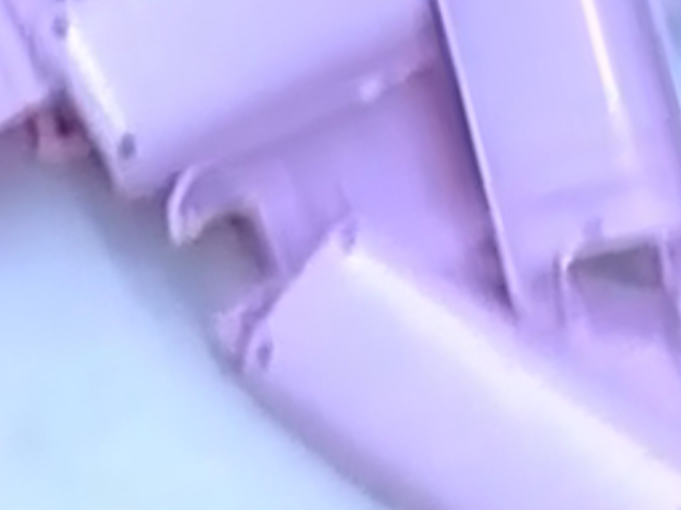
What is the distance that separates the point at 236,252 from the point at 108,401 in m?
0.040

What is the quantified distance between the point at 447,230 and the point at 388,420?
0.050m

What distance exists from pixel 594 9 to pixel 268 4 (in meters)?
0.066

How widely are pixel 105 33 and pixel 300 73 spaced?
40 mm

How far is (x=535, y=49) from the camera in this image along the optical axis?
0.394 meters

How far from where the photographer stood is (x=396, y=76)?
396 millimetres

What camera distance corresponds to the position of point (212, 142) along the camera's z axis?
38.4cm

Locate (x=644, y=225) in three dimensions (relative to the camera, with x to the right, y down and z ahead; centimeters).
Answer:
(6.0, -0.6, 38.5)

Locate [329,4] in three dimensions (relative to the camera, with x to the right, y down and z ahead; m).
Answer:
(-0.002, -0.051, 0.393)

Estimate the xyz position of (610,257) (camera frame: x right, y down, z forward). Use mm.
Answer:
(53, 0, 385)

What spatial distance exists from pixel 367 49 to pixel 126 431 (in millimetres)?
91

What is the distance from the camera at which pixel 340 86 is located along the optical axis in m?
0.393

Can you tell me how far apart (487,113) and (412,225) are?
29 mm

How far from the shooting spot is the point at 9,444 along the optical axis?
1.275 ft

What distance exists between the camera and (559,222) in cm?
38.9

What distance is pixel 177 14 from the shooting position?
1.284ft

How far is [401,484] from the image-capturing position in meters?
0.377

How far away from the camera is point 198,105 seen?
1.262 feet
